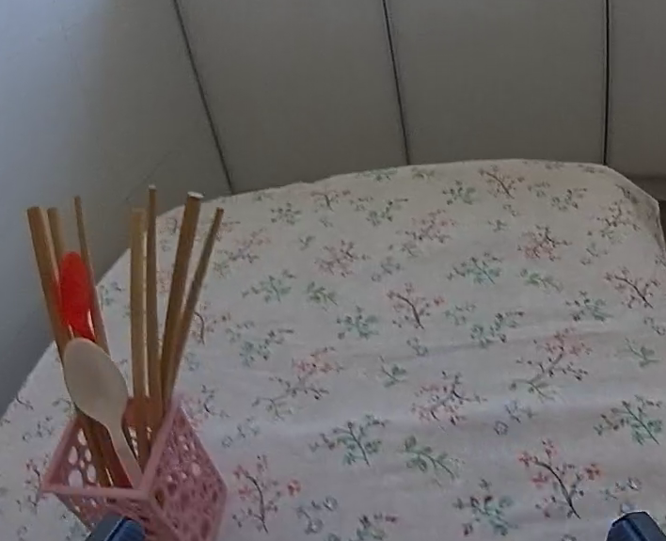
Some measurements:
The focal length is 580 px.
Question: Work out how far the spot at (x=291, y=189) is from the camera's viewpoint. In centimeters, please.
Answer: around 71.5 centimeters

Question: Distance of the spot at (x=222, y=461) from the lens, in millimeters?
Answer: around 406 millimeters

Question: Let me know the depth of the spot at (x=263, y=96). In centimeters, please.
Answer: around 114.3 centimeters

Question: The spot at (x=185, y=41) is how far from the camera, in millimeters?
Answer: around 1092 millimeters

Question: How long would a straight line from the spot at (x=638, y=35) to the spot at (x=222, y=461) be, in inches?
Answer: around 39.2 inches

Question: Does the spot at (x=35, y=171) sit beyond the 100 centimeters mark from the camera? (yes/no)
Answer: no

